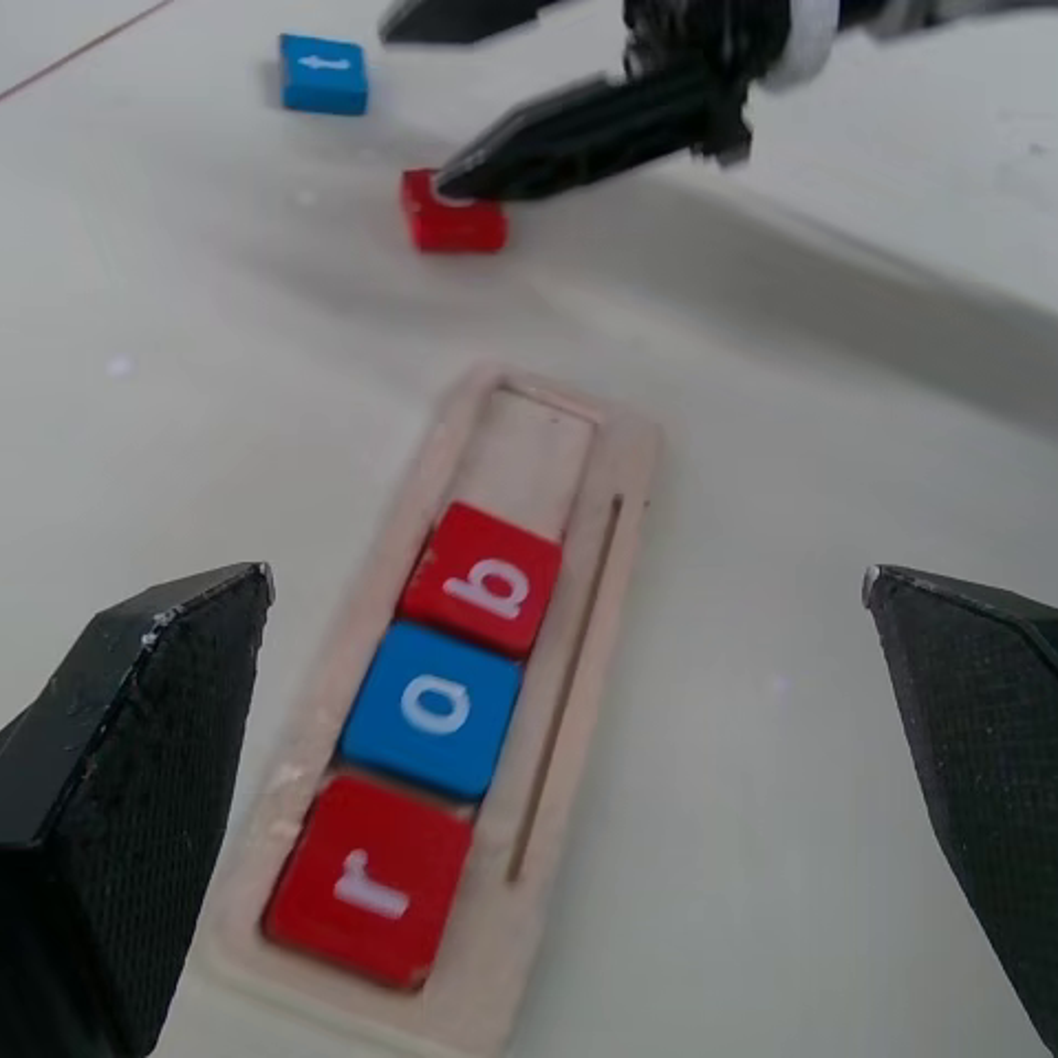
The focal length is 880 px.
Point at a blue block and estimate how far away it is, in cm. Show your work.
Pixel: (327, 73)
Edge pixels: (281, 71), (367, 80)
Span in the image = sqrt((367 - 281)^2 + (80 - 71)^2) = 86 px
Actual span ≈ 2.8 cm
Distance = focal length * actual span / span in the image = 880 * 2.8 / 86 = 28.7 cm
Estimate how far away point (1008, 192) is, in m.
0.374
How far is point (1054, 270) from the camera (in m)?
0.350
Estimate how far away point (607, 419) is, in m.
0.239
